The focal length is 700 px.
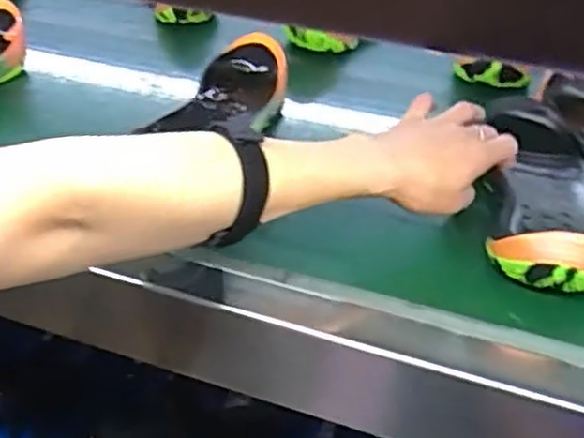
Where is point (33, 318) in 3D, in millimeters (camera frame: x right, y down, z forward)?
(-200, 77, 526)

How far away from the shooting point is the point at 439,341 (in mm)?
459

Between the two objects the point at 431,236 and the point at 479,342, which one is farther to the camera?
the point at 431,236

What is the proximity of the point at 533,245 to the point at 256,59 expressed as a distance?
352mm

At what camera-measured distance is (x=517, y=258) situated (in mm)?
486

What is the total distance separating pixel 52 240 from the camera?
0.346 meters

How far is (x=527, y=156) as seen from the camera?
62.4 cm

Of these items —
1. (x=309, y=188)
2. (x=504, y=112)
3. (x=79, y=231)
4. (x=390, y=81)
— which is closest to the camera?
(x=79, y=231)

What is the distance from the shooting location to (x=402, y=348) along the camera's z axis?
0.453 m

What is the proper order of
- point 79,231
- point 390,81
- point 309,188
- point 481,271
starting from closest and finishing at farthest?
point 79,231 → point 309,188 → point 481,271 → point 390,81

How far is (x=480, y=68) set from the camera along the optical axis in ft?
2.457

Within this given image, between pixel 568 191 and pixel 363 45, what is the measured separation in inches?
12.64

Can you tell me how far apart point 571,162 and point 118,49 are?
0.539 metres

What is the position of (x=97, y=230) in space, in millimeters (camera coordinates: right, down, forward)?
(-103, 6, 362)

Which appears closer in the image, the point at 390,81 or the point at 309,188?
the point at 309,188

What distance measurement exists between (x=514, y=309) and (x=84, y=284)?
12.10 inches

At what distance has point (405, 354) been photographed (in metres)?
0.452

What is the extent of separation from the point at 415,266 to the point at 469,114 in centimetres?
13.4

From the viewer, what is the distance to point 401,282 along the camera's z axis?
0.532 m

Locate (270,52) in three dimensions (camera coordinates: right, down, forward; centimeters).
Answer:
(-2.2, -16.6, 70.5)

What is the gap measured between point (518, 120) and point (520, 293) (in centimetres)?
21.3

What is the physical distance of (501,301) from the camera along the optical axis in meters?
0.508

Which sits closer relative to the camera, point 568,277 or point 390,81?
point 568,277
